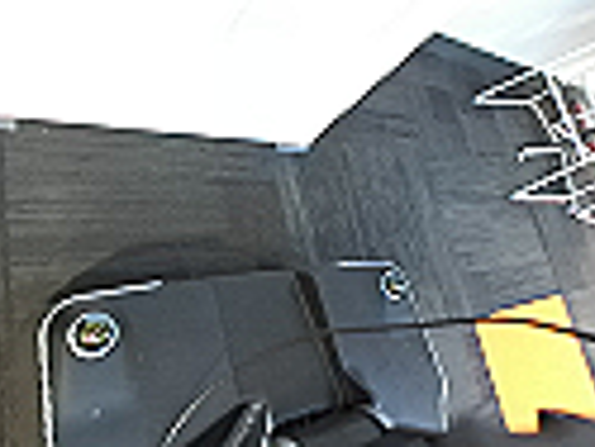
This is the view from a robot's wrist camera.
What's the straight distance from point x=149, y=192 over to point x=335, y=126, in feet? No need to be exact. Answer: 2 ft
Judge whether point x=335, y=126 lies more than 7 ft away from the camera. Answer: No
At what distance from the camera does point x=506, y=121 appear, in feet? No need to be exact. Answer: 6 ft
